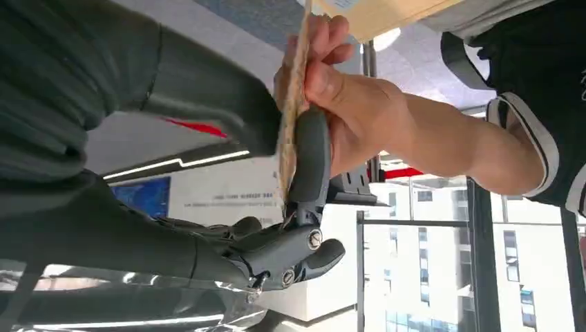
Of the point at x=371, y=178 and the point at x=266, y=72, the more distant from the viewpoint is the point at x=266, y=72.
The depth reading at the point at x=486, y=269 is 2.7 meters.
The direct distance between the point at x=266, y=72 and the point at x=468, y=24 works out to 1.9 meters.
